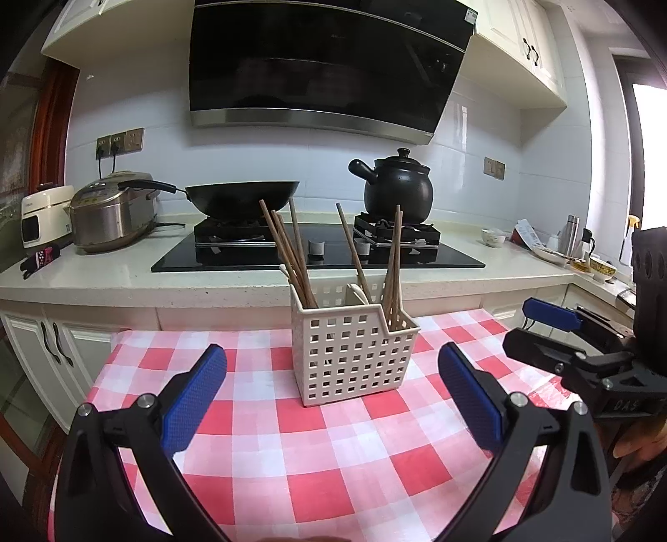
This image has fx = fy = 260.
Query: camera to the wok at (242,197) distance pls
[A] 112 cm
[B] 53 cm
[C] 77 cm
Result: [B]
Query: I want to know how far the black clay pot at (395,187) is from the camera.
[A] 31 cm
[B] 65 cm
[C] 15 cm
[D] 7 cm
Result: [B]
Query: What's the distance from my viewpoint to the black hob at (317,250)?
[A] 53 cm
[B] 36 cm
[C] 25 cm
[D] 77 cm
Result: [A]
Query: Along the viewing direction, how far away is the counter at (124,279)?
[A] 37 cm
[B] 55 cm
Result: [A]
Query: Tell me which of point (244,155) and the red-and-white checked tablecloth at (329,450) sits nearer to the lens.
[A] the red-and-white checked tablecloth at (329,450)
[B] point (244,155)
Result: [A]
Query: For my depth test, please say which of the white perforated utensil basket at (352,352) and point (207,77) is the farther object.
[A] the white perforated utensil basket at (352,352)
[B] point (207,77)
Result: [B]
